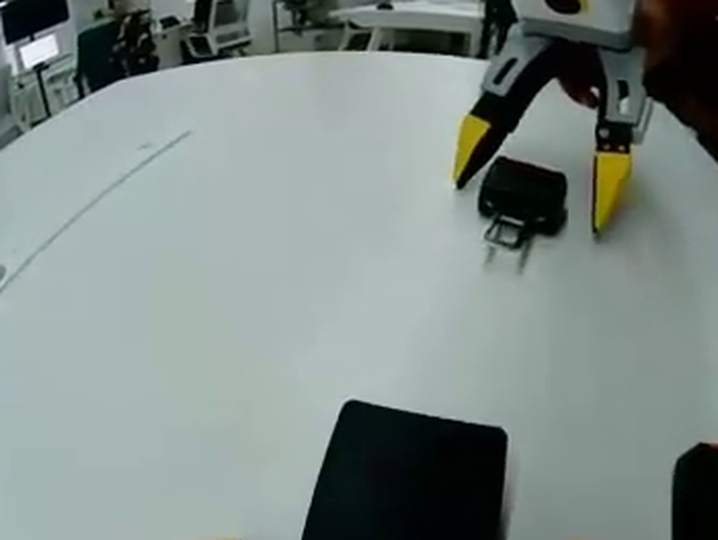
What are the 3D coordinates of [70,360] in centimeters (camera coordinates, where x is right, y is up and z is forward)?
(-14.9, -3.9, 18.4)

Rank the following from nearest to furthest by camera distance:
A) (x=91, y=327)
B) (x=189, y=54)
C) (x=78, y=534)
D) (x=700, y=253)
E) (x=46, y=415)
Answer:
(x=78, y=534), (x=46, y=415), (x=91, y=327), (x=700, y=253), (x=189, y=54)

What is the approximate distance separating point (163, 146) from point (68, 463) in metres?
0.34

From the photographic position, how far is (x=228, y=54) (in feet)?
12.57

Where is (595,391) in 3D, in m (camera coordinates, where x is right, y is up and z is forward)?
(0.098, -0.047, 0.155)

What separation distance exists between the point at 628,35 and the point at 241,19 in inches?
181.10

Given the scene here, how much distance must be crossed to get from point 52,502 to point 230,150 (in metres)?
0.31

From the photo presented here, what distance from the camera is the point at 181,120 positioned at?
470 millimetres

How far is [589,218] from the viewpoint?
0.847ft

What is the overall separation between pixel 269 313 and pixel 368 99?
0.34m

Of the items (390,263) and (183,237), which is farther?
(183,237)

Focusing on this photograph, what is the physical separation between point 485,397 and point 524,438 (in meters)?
0.02

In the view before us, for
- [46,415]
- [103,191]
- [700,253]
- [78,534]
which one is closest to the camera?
[78,534]

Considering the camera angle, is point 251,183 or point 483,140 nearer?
point 483,140

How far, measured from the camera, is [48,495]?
0.13m

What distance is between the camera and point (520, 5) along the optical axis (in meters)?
0.23

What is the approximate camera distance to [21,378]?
17.6 cm

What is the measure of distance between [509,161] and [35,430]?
0.984 feet

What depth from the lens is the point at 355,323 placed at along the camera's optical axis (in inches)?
7.55

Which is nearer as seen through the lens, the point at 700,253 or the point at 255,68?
the point at 700,253

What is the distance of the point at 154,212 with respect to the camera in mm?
290

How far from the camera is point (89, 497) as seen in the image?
0.13 m

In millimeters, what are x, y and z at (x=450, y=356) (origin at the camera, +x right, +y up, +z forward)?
(38, -35, 174)
